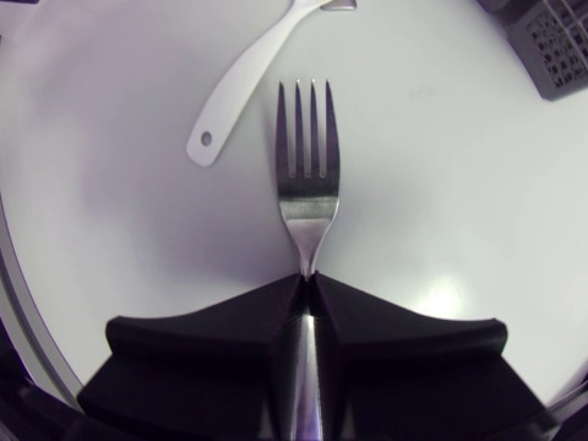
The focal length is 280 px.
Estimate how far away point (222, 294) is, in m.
0.116
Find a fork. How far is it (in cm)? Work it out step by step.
Position in the image: (306, 184)
Edges: (277, 180), (338, 180)
Size in the image = 338 − 277 = 61 px
Real size ≈ 2.5 cm
Depth = focal length × real size / size in the image = 280 × 2.5 / 61 = 11.5 cm
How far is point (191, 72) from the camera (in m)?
0.114
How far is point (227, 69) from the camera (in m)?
0.114
